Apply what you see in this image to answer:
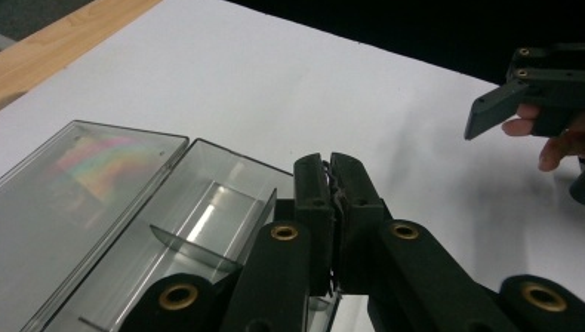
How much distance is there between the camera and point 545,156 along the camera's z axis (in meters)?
0.228

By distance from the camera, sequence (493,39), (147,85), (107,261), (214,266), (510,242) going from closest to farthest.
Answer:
(107,261) < (214,266) < (510,242) < (147,85) < (493,39)

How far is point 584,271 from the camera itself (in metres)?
0.240

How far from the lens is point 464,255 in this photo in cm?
23.7

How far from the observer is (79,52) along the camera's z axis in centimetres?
36.8

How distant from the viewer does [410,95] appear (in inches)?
13.58

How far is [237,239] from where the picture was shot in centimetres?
22.3

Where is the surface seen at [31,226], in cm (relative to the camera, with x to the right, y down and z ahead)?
(-17.5, 4.0, 21.4)

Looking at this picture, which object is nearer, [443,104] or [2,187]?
[2,187]

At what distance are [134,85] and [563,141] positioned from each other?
364mm

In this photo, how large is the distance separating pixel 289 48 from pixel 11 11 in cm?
171.7

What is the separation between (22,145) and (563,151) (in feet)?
1.353

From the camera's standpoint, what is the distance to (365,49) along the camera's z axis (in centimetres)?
38.9

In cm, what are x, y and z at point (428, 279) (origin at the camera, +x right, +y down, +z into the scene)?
(2.5, 2.1, 5.8)

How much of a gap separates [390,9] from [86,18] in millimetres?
407

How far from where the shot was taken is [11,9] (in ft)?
4.717

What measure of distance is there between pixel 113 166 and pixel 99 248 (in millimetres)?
98

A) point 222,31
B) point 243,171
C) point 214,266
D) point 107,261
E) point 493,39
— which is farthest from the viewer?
point 493,39

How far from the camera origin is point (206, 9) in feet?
1.344

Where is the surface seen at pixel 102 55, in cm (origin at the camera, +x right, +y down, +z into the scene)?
(-19.8, -11.5, 33.7)

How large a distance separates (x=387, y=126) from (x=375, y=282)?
0.254 meters

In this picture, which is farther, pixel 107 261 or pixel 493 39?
pixel 493 39

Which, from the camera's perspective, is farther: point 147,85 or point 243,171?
point 147,85
